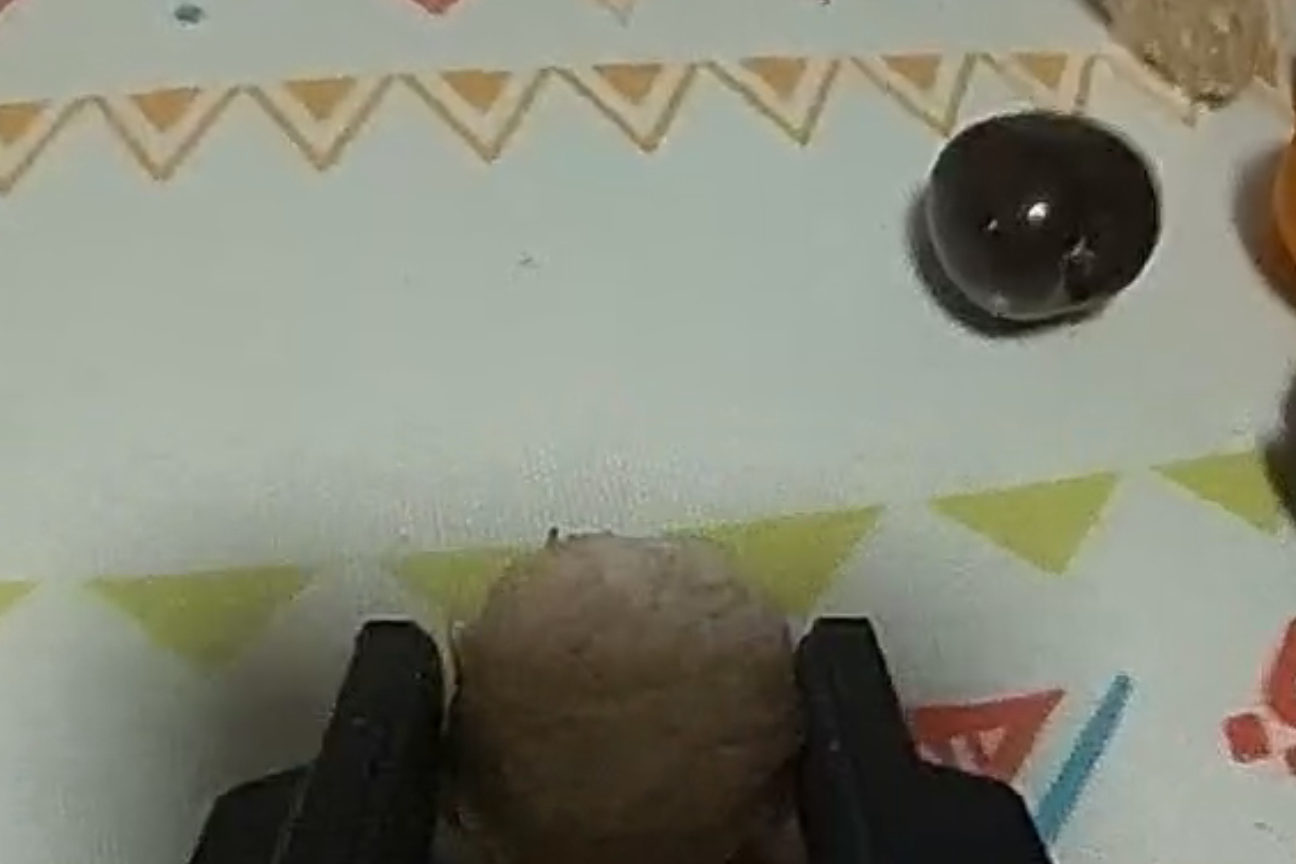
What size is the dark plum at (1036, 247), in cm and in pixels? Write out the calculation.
Actual size ≈ 2.6 cm
Edge pixels: (1036, 111), (1036, 332)
Apparent size = 332 - 111 = 221 px
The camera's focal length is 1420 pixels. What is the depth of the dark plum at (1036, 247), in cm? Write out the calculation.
Distance from the camera = focal length * actual size / apparent size = 1420 * 2.6 / 221 = 16.7 cm
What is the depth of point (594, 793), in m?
0.110
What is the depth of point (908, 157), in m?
0.187
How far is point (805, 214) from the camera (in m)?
0.179
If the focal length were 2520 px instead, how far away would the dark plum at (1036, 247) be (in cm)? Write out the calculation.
Distance from the camera = focal length * actual size / apparent size = 2520 * 2.6 / 221 = 29.6 cm
